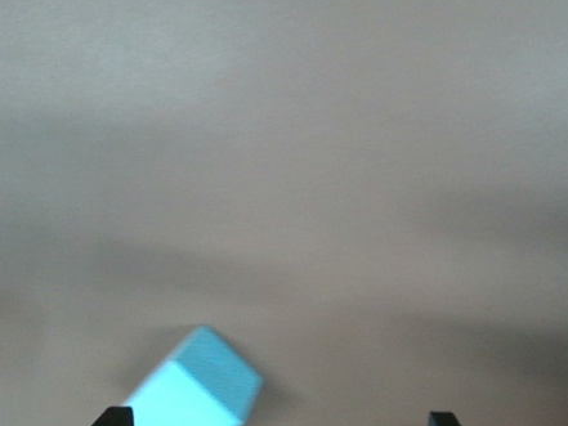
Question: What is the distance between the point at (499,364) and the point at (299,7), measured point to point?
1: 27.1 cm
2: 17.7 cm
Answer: 1

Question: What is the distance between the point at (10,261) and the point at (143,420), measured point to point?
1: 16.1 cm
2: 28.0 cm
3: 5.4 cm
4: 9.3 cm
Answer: 1

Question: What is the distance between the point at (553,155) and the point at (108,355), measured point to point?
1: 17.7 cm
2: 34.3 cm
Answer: 2

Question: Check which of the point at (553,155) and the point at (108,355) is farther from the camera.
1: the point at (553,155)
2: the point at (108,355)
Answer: 2

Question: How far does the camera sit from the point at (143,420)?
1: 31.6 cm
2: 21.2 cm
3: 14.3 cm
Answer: 1

